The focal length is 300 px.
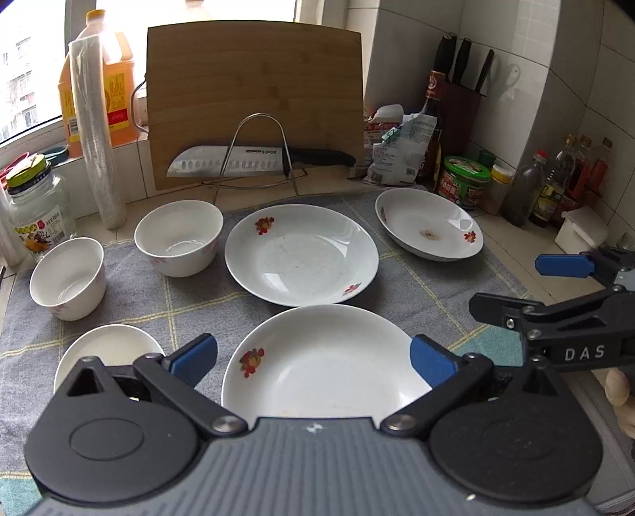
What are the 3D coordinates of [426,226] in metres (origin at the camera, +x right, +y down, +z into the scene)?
(0.184, -0.066, 0.463)

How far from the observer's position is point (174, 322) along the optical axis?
0.29m

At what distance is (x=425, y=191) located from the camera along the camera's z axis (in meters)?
0.50

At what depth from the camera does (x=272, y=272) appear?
1.156 ft

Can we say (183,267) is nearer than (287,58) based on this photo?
Yes

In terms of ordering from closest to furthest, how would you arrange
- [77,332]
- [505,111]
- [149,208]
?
[77,332] → [149,208] → [505,111]

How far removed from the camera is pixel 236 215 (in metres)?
0.43

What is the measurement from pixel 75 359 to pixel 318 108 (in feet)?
1.55

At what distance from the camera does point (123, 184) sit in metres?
0.41

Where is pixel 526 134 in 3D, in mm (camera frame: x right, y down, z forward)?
(445, -278, 457)

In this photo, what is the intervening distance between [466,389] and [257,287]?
0.27 metres

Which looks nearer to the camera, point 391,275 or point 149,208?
point 391,275

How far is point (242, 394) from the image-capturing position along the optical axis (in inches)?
8.86

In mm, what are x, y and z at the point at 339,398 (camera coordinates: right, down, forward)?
(22, 118, 248)

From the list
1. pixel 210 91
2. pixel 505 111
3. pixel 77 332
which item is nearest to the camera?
pixel 77 332

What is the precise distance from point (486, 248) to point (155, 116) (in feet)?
1.84

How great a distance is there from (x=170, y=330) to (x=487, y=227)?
0.56m

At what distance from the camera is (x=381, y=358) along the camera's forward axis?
27.2 cm

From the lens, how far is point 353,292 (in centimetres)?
30.9

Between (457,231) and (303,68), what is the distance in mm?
368

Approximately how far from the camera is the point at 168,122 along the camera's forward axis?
1.130ft

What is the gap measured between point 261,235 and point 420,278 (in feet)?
0.72
